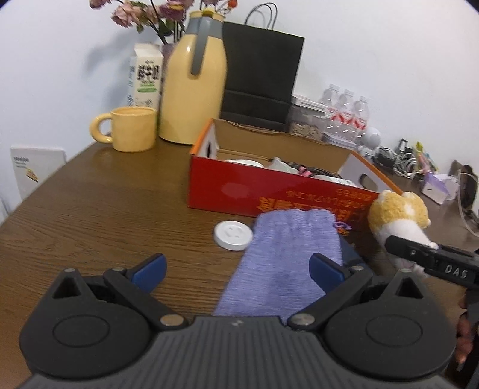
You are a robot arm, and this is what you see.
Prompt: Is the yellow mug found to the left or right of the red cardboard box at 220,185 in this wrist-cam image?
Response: Left

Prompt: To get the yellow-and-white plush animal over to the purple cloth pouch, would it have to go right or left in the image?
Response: Left

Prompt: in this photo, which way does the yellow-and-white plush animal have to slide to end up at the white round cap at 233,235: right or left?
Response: Left

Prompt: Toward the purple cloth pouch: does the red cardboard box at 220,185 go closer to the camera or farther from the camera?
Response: Closer

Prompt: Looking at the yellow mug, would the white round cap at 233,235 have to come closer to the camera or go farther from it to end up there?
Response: Farther

